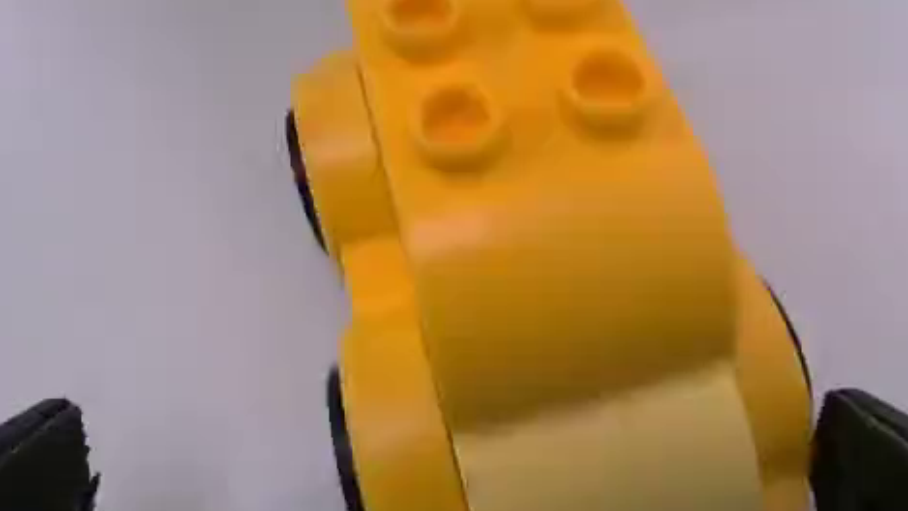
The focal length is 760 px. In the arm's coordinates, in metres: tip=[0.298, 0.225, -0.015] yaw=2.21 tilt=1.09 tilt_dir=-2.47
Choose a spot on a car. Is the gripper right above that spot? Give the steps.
Car: at (552, 289)
Going straight down, the gripper lands at: (453, 438)
Error right in the image ≈ 0.012 m
Error up in the image ≈ 0.007 m
Image right, in the arm's axes = (cos(yaw), sin(yaw)) = (cos(2.21), sin(2.21)) = (-0.597, 0.803)
Image up, in the arm's axes = (-sin(yaw), cos(yaw)) = (-0.803, -0.597)
Move = error right · image right + error up · image up = 0.012 · (-0.597, 0.803) + 0.007 · (-0.803, -0.597) = (-0.013, 0.005) m
New position = tip + move = (0.298, 0.225) + (-0.013, 0.005) = (0.285, 0.230) m
Length of the move = √((-0.013)² + 0.005²) = 0.014 m
Lined up (within 0.02 m)? 0.014 < 0.02, so yes
